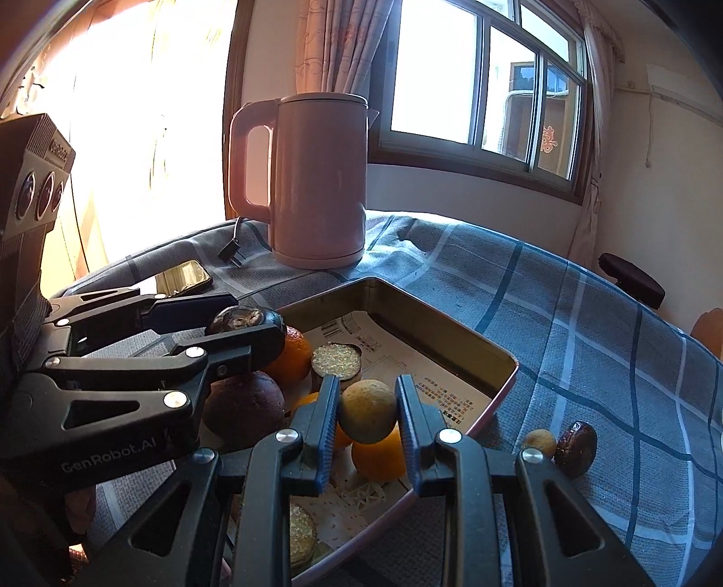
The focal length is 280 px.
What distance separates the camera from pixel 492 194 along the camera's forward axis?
51.18 inches

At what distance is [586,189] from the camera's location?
151.8cm

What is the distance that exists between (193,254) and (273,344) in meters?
0.314

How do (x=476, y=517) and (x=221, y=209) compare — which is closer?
(x=476, y=517)

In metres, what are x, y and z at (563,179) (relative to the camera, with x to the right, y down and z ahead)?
(1.488, -0.987, 1.501)

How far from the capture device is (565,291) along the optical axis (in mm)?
293

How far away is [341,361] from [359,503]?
0.300ft

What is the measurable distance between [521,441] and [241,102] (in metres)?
1.148

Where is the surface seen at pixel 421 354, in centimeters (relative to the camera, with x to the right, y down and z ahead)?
(4.9, 3.7, 23.2)

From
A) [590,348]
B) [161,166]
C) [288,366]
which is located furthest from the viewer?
[161,166]

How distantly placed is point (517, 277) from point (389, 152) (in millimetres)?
926

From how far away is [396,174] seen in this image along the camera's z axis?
3.529 feet

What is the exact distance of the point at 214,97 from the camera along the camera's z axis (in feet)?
2.243

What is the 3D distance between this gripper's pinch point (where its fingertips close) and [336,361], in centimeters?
5.4

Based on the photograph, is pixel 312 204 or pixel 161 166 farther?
pixel 161 166

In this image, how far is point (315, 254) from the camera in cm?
35.1

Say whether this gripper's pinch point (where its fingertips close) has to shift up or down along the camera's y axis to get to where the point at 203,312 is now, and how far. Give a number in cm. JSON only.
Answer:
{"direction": "up", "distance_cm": 3.6}

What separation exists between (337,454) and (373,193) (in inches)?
43.44

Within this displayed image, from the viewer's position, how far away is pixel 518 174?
129.6cm

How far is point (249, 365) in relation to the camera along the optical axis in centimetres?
10.6

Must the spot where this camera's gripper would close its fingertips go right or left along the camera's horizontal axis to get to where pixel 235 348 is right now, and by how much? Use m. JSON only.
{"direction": "left", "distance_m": 0.055}

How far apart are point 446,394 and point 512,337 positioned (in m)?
0.121

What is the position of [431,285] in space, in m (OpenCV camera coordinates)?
(0.082, -0.032, 0.335)

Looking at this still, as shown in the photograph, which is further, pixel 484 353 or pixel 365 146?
pixel 365 146

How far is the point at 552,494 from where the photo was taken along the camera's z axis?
0.049 metres

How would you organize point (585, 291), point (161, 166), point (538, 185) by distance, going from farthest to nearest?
1. point (538, 185)
2. point (161, 166)
3. point (585, 291)

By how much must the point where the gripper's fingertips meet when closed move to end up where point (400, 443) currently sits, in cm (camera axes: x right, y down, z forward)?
(1.7, 3.1, 0.0)
